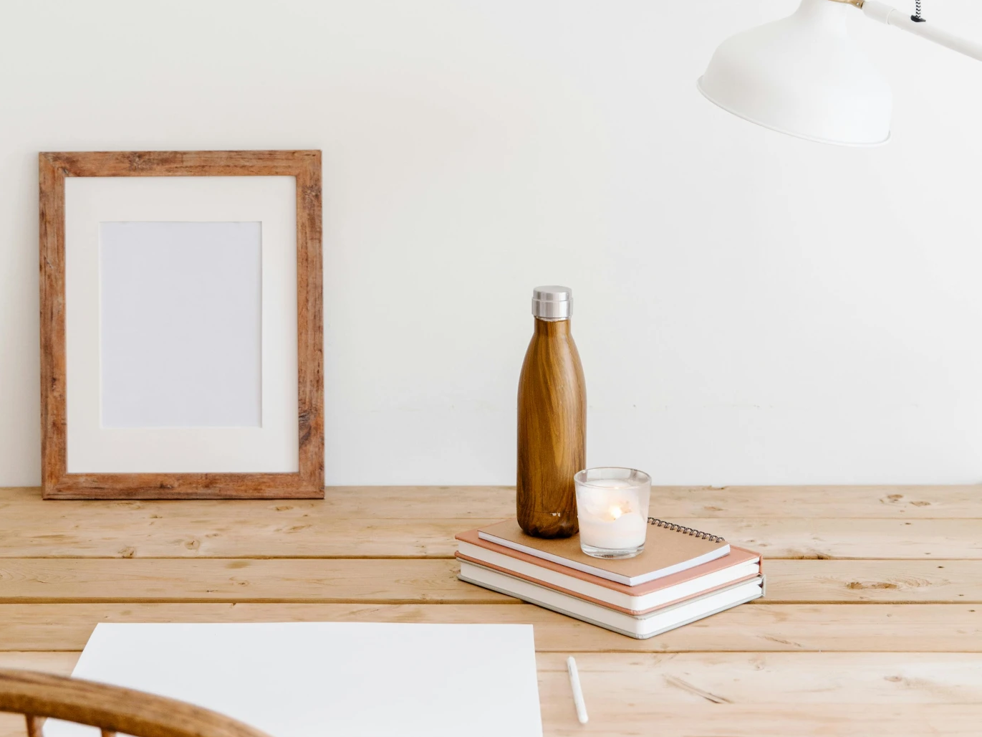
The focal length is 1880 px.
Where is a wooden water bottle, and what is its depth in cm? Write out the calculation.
Position in the image: (550, 420)
Endpoints: (546, 535), (555, 285)
Apparent size = sqrt((555 - 546)^2 + (535 - 285)^2) = 250 px
True size ≈ 25.7 cm
Depth = focal length * true size / apparent size = 1880 * 25.7 / 250 = 193.3 cm
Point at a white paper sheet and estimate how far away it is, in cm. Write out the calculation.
Position in the image: (329, 677)
Endpoints: (77, 664), (535, 688)
Apparent size = sqrt((535 - 77)^2 + (688 - 664)^2) = 459 px
True size ≈ 41.4 cm
Depth = focal length * true size / apparent size = 1880 * 41.4 / 459 = 169.6 cm
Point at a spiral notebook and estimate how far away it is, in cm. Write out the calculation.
Position in the image: (626, 571)
Endpoints: (481, 538), (727, 555)
Apparent size = sqrt((727 - 481)^2 + (555 - 538)^2) = 247 px
True size ≈ 24.3 cm
Depth = focal length * true size / apparent size = 1880 * 24.3 / 247 = 185.0 cm
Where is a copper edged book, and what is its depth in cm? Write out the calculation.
Position in the image: (604, 585)
Endpoints: (463, 565), (762, 588)
Apparent size = sqrt((762 - 463)^2 + (588 - 565)^2) = 300 px
True size ≈ 29.2 cm
Depth = focal length * true size / apparent size = 1880 * 29.2 / 300 = 183.0 cm
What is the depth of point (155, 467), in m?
2.155
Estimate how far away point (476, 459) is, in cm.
220.5
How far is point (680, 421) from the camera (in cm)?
220.5
